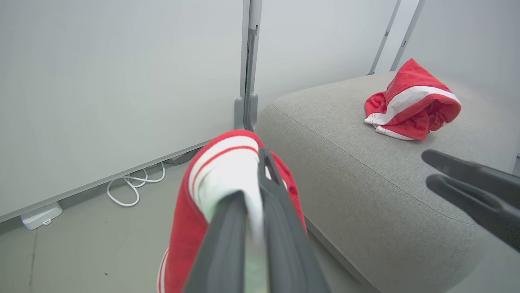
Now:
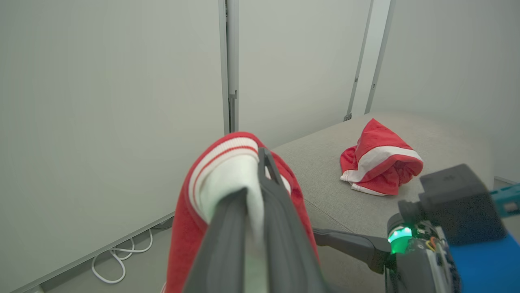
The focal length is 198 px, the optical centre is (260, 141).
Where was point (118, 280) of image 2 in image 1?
[132, 203]
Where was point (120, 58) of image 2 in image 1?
out of view
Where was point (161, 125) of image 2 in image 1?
[175, 54]
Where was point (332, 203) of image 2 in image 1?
[353, 143]
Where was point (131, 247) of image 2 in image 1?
[145, 177]
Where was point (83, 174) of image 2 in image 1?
[96, 96]
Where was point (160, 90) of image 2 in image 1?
[176, 11]
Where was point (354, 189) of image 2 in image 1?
[378, 132]
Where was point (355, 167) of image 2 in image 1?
[382, 110]
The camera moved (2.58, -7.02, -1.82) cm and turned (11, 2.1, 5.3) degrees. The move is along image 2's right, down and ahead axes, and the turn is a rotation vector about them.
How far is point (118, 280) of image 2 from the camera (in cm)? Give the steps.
Same point in image 1: (132, 203)
Lens distortion: too large to triangulate
Depth ≈ 58.3 cm
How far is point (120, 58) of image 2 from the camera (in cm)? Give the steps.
Same point in image 1: out of view, so can't triangulate
Depth ≈ 48.7 cm
